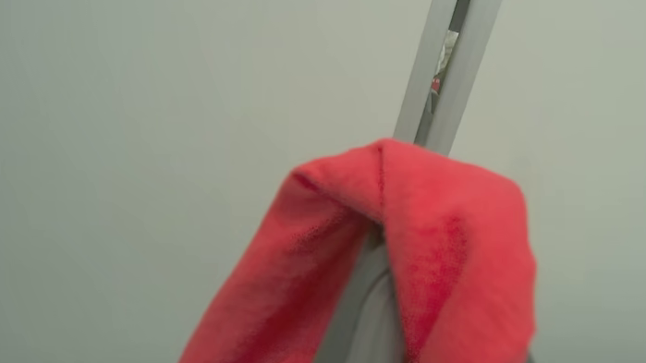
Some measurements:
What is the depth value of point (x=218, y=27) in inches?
About 20.8 inches.
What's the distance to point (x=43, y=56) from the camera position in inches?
20.9 inches.
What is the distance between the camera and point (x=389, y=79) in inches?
That's 22.5 inches.
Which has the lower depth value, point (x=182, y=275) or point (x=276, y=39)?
Point (x=276, y=39), by the look of it.
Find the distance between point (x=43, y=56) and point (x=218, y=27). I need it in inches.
Straight line: 7.3 inches.
